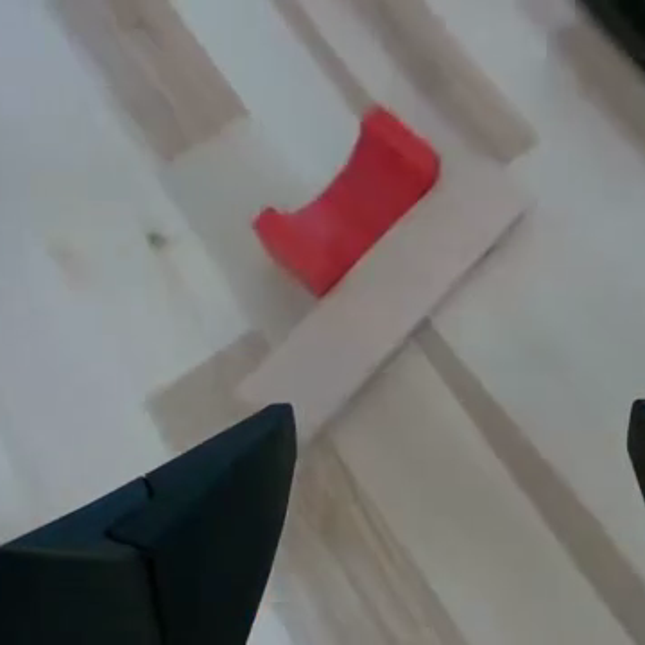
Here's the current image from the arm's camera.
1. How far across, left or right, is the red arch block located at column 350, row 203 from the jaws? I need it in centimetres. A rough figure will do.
The arm's lateral step to align the jaws with the red arch block located at column 350, row 203 is 3 centimetres to the left.
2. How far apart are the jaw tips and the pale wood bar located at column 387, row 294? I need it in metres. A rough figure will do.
The gap from the gripper tips to the pale wood bar located at column 387, row 294 is around 0.11 metres.
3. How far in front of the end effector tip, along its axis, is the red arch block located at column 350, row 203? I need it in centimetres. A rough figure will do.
In the gripper's forward direction, the gap from the tips to the red arch block located at column 350, row 203 measures 11 centimetres.
